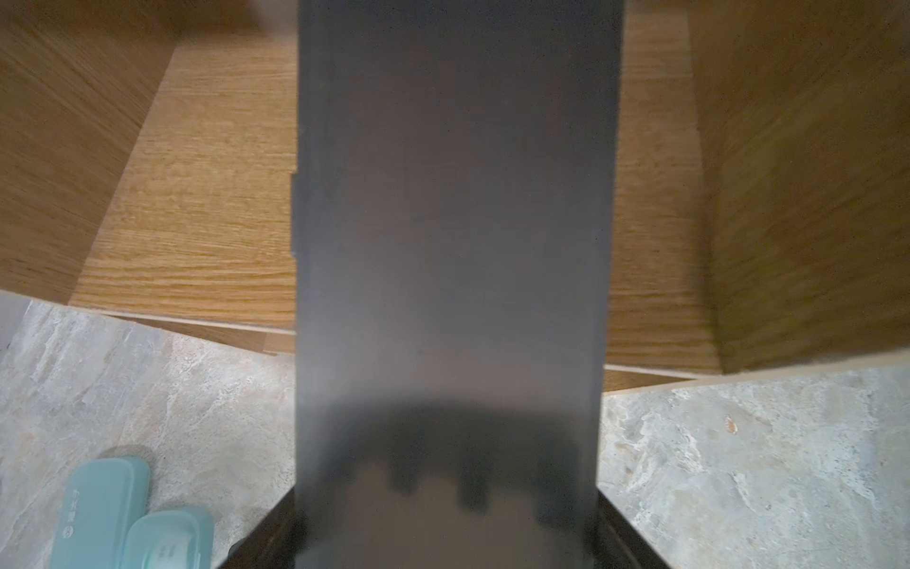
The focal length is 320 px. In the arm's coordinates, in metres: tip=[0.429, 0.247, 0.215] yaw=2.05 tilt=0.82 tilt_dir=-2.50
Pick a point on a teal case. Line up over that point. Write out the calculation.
Teal case: at (168, 540)
Where the gripper would land: (484, 438)
Gap right in the image ≈ -0.292 m
Gap up in the image ≈ -0.085 m
Image right, in the arm's axes = (cos(yaw), sin(yaw)) = (cos(2.05), sin(2.05)) = (-0.461, 0.887)
Image up, in the arm's axes = (-sin(yaw), cos(yaw)) = (-0.887, -0.461)
Move = gap right × image right + gap up × image up = -0.292 × (-0.461, 0.887) + (-0.085) × (-0.887, -0.461) = (0.210, -0.220) m
New position = tip + move = (0.429, 0.247) + (0.210, -0.220) = (0.639, 0.027) m
Distance to move = √(0.210² + (-0.220)²) = 0.304 m
Lined up before the move (within 0.02 m)? 0.304 ≥ 0.02, so no
